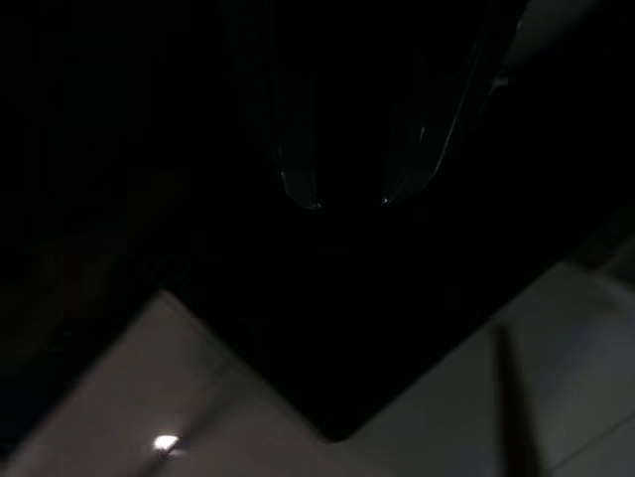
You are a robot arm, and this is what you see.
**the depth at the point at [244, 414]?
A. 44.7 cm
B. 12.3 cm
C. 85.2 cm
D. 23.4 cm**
C

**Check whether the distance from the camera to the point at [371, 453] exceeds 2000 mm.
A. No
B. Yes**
A

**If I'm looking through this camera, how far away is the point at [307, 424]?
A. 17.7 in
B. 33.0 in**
B

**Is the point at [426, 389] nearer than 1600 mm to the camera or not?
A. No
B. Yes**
B

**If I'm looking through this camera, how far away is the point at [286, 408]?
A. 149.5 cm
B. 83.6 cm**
B

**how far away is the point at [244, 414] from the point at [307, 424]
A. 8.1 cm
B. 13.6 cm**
B

